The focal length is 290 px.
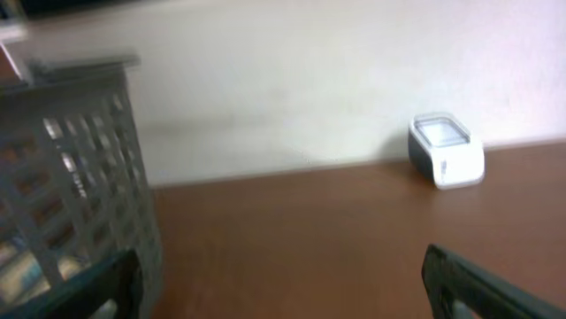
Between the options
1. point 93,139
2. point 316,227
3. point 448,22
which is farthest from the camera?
point 448,22

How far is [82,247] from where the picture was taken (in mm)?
226

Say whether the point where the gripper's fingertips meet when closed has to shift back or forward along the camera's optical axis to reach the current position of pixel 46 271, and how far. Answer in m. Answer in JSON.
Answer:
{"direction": "forward", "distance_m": 0.091}

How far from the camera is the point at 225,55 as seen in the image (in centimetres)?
57.7

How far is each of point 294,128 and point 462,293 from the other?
0.564 m

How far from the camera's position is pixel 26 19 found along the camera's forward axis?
0.577 meters

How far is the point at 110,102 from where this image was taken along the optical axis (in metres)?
0.264

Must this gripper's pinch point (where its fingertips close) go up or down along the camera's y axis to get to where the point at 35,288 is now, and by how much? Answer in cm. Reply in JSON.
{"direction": "down", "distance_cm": 4.6}

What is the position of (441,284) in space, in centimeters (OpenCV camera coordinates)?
(4.5, 3.6, 8.2)

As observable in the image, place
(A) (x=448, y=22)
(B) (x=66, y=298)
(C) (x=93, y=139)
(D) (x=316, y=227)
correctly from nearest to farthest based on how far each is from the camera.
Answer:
(B) (x=66, y=298)
(C) (x=93, y=139)
(D) (x=316, y=227)
(A) (x=448, y=22)

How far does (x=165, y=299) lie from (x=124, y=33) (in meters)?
0.512

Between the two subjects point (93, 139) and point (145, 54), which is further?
point (145, 54)

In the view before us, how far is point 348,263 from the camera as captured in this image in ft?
1.216

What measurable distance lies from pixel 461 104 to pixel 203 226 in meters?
0.559

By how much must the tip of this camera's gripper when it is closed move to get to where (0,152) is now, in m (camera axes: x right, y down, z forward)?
(-0.162, -0.038, 0.068)

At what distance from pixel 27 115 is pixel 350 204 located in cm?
43.3

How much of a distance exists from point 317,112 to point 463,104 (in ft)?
0.985

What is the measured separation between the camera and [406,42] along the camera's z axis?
54.6 cm

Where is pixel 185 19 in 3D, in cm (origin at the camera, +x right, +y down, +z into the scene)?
(-19.3, -27.6, 55.6)

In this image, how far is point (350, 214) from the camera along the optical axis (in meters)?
0.469

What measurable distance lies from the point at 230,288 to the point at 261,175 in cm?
32.7

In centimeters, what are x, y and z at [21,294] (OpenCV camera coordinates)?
(-15.4, 7.8, 16.7)

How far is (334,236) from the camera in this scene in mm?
425

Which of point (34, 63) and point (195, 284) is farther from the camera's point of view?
point (34, 63)

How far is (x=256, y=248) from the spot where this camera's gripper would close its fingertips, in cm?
34.7

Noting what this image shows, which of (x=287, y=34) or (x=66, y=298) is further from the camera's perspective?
(x=287, y=34)

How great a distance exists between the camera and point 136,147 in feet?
1.052
